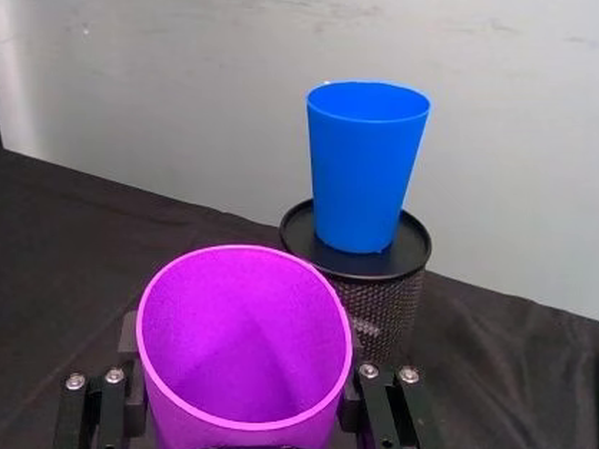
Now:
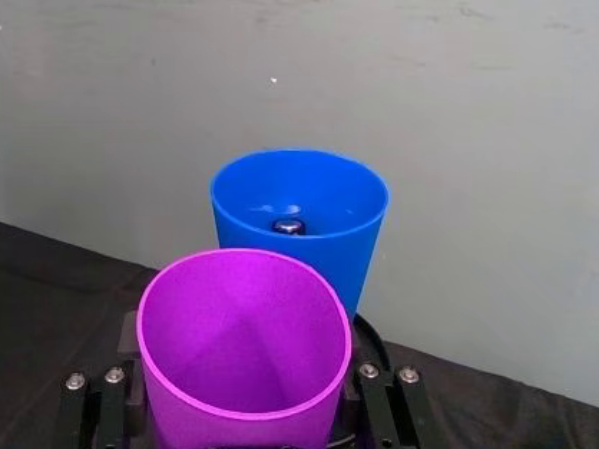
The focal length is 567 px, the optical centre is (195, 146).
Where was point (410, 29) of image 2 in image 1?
[449, 40]
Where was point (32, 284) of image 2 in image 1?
[131, 217]
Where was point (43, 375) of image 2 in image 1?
[148, 274]
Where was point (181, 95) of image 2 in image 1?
[243, 95]
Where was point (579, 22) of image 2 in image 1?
[594, 36]
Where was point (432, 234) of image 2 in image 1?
[462, 226]
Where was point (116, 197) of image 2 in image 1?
[175, 188]
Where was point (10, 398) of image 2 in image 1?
[124, 286]
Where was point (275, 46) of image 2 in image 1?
[330, 53]
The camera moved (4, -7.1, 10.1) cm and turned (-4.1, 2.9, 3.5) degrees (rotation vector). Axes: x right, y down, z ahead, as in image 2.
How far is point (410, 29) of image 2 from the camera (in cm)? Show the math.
Same point in image 1: (449, 40)
Lens distortion: small
With the camera's turn undone = (449, 40) rotated by (4.1, -2.9, -3.5) degrees = (411, -14)
Disparity in y = -14 - 29 = -43 px
Pixels from centre = -14 - 146 = -160 px
Depth = (focal length * move down - pixels from centre * move ahead) / disparity = (567 * (-7.1) - (-160) * 10.1) / (-43) = (-4025.7 - (-1616)) / (-43) = -2409.7 / (-43) = 56.0 cm
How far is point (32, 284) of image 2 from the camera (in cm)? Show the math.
Same point in image 1: (131, 217)
Lens distortion: small
With the camera's turn undone = (131, 217) rotated by (4.1, -2.9, -3.5) degrees = (106, 181)
Disparity in y = 181 - 284 = -103 px
Pixels from centre = 181 - 146 = 35 px
Depth = (focal length * move down - pixels from centre * move ahead) / disparity = (567 * (-7.1) - 35 * 10.1) / (-103) = (-4025.7 - 353.5) / (-103) = -4379.2 / (-103) = 42.5 cm
